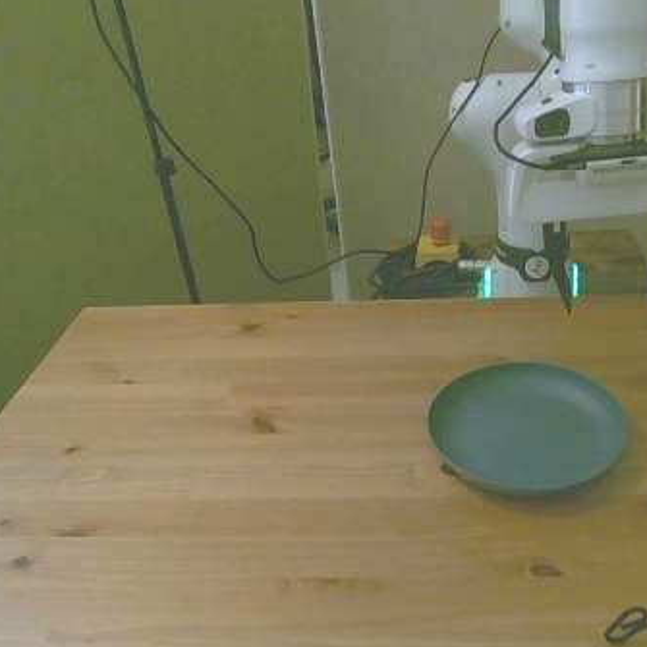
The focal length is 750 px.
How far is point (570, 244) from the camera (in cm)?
72.9
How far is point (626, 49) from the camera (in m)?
0.62
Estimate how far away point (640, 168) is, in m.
0.69
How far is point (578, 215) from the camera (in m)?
0.71
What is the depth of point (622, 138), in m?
0.65
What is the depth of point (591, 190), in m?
0.70
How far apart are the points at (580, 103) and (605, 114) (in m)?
0.02
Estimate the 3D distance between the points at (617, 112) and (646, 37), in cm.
6.2
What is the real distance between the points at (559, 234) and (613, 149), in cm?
9.5
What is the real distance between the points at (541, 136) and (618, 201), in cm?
10.1
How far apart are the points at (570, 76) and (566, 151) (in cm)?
6.3
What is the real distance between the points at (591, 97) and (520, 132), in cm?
6.7
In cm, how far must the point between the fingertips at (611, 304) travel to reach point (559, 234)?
9.9
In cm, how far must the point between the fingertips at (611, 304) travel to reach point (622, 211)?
10.3
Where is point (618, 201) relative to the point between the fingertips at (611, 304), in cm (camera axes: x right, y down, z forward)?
-0.9, -9.1, -6.5
